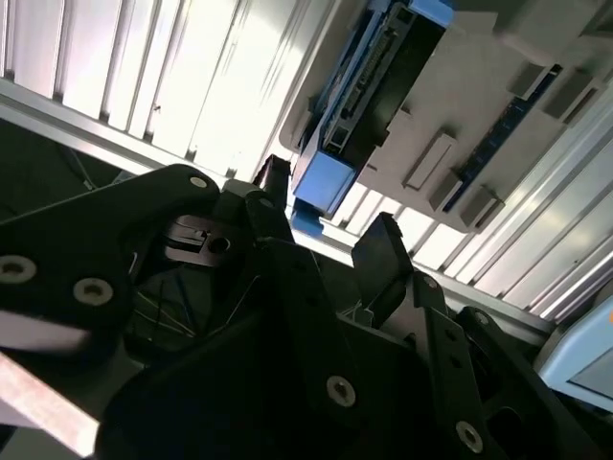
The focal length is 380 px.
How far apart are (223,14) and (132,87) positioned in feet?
0.326

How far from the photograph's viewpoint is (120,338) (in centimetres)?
6.7

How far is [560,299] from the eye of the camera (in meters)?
0.417

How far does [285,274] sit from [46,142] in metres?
1.426

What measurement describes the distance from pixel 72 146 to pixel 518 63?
38.4 centimetres

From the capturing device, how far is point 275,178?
0.455 ft

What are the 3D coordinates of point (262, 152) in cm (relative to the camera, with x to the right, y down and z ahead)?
(-3.8, -6.7, 34.4)

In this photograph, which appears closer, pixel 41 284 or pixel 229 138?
pixel 41 284

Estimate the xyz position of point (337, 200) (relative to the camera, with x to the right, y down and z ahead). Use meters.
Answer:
(0.016, -0.013, 0.185)

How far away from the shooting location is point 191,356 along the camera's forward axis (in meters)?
0.069

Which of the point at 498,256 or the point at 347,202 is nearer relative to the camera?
the point at 347,202

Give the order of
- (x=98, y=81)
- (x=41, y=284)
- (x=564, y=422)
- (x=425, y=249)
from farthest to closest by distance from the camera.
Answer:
(x=425, y=249)
(x=98, y=81)
(x=564, y=422)
(x=41, y=284)

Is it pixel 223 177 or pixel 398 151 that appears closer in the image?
pixel 398 151

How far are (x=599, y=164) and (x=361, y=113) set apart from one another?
11.44 inches

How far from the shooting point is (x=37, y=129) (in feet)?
1.100

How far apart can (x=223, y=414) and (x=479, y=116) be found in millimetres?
316

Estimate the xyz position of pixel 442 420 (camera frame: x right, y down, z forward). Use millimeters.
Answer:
(26, 36, 70)

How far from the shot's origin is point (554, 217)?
0.364 meters

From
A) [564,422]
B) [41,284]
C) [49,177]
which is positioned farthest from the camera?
[49,177]

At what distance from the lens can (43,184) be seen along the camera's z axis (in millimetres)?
1290

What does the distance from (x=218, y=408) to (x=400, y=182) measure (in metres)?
0.305

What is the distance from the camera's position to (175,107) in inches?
12.81

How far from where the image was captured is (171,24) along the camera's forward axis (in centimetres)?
29.1
